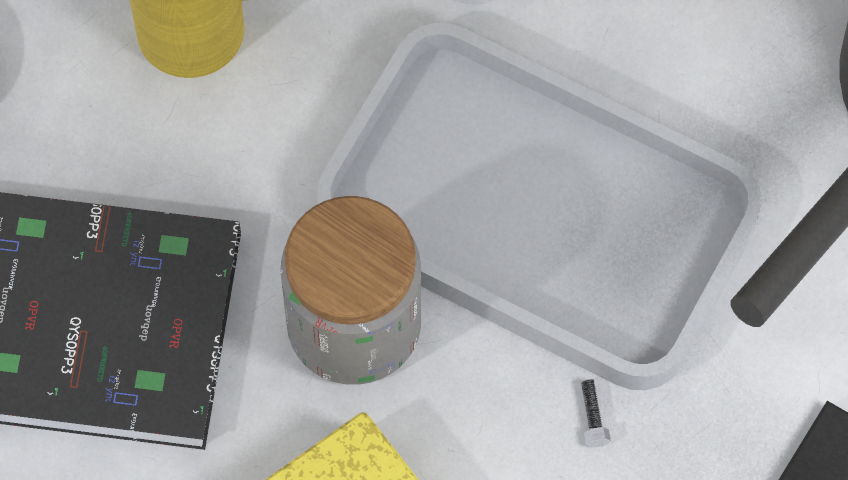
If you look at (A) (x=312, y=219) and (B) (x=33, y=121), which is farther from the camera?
(B) (x=33, y=121)

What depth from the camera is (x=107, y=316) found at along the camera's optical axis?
1.74 metres

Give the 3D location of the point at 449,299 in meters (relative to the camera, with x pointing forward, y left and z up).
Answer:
(1.761, -0.015, -0.035)

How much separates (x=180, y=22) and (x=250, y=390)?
21.6 cm

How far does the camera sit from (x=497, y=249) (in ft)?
5.81

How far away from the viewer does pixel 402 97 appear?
1.81 metres

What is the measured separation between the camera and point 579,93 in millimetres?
1785

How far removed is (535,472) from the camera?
172.3cm

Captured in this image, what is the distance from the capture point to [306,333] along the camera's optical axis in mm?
1684

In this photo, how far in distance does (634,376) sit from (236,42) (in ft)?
1.04

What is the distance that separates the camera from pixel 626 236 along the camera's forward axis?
177.4cm

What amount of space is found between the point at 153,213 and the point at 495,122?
0.691ft

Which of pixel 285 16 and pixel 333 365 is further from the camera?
pixel 285 16

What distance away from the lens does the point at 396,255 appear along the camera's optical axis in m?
1.65

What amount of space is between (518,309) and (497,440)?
76mm

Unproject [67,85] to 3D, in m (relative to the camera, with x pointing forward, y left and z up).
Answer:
(1.813, 0.213, 0.092)
